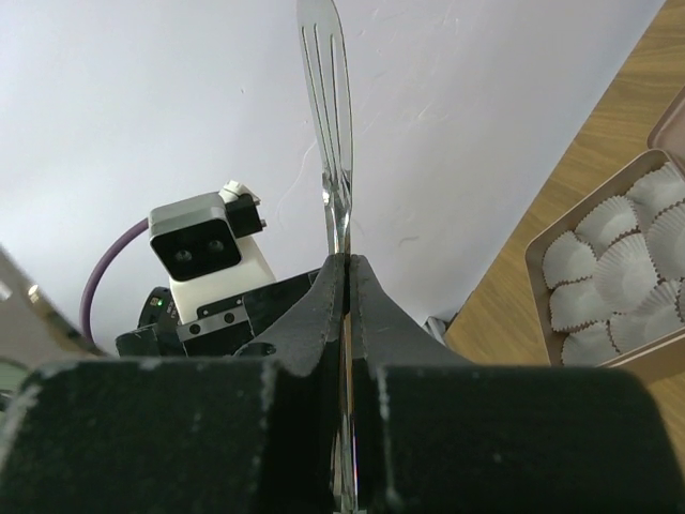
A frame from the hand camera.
1. Is the surface at (79, 28) more in the foreground than the surface at (513, 184)? Yes or no?
Yes.
2. please estimate depth for the surface at (516, 283)
I need it in cm. Just the number.
63
3. What's the distance to the surface at (530, 122) from the camera position (cm)? Just the number.
63
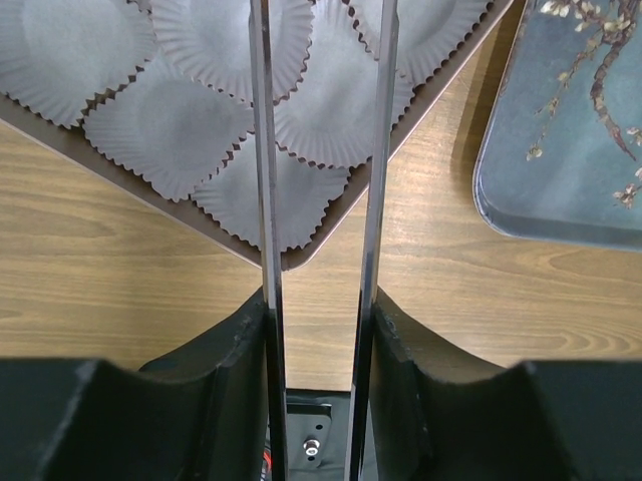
4. Is the surface at (614, 397) more in the foreground than the surface at (65, 59)? Yes or no?
Yes.
5. please estimate depth for the surface at (605, 303)
I need it in cm. Just the number.
32
6. What's the distance to the surface at (290, 341) from the camera position (cm)? Just the number.
30
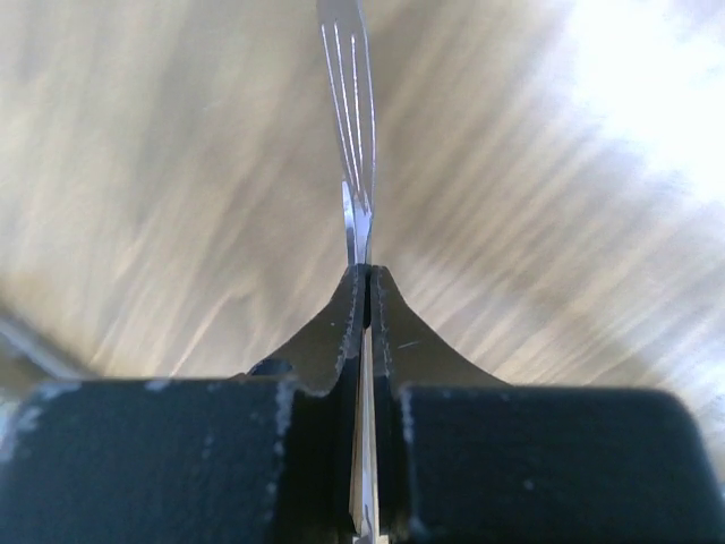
7. Is the surface at (202, 354) more in the foreground than the surface at (502, 40)? Yes or no?
No.
8. please estimate depth for the surface at (210, 22)
I need it in cm. Just the number.
20
9. What's the distance to the surface at (108, 319) from the camera position (cm)? Just the number.
25
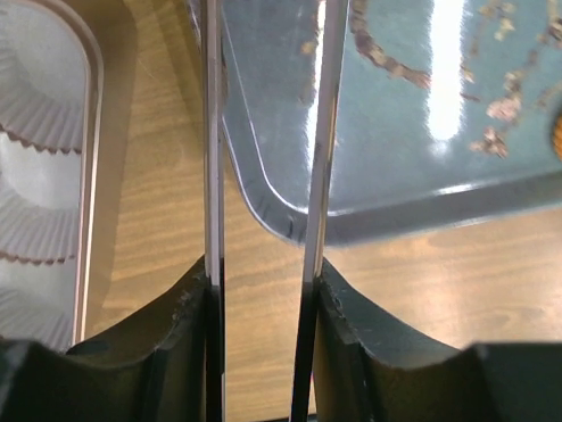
10. Is the surface at (198, 297) more in the foreground than the surface at (374, 251)? Yes or no?
Yes.
11. please estimate depth for the surface at (520, 222)
I need it in cm. Just the number.
26
12. What's the distance to the surface at (526, 63) from the camera position (cm)? Just the number.
20
